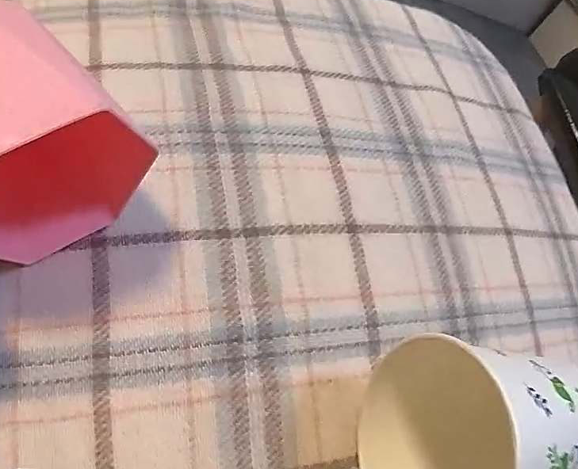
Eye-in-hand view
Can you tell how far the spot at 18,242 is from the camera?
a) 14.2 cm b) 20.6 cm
a

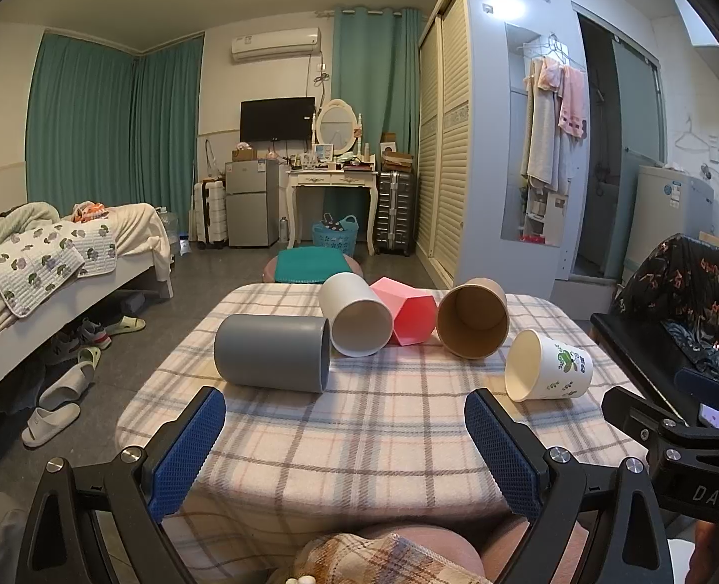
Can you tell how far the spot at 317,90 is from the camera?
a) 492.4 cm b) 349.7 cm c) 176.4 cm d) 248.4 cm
d

